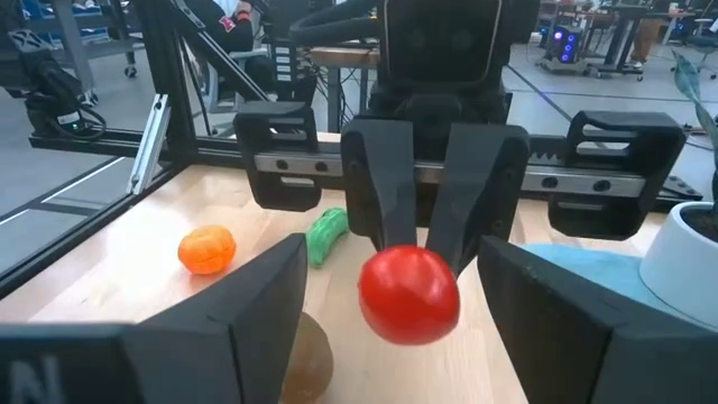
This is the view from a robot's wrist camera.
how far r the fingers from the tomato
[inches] about 0.8 inches
